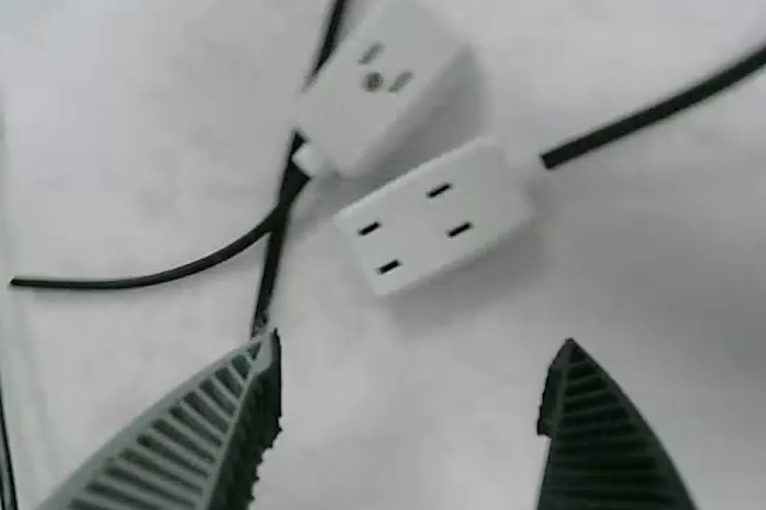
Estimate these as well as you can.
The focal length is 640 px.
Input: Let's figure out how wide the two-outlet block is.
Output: 27 mm
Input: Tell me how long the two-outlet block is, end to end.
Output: 47 mm
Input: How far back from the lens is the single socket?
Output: 170 mm
